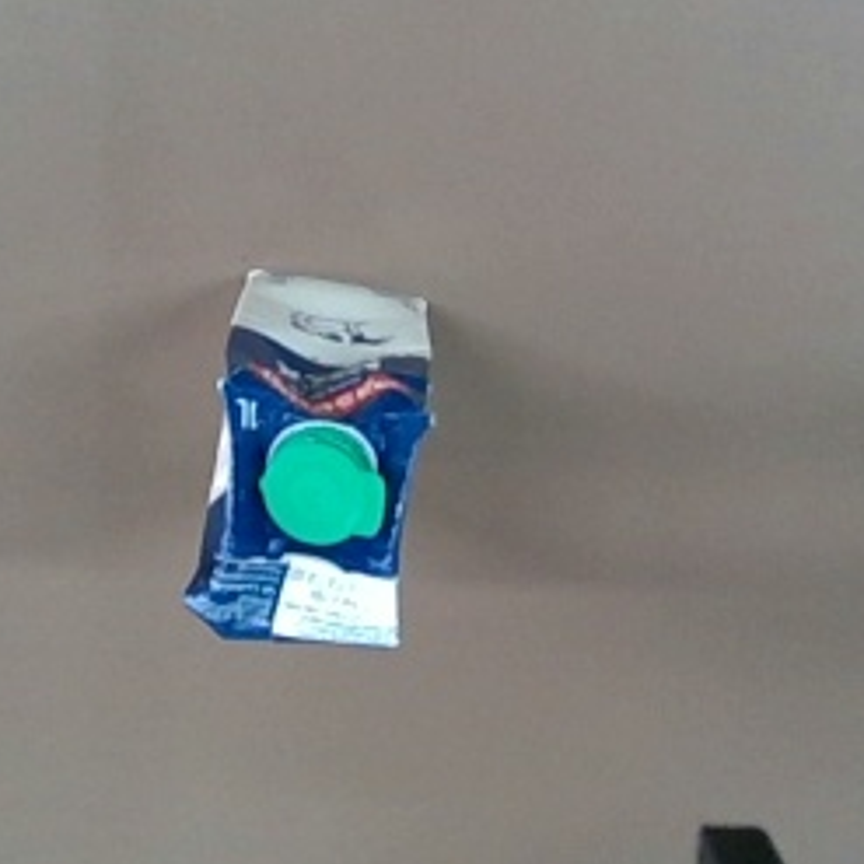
- true width of the green cap: 1.3 inches.
- the green cap depth estimate: 15.0 inches.
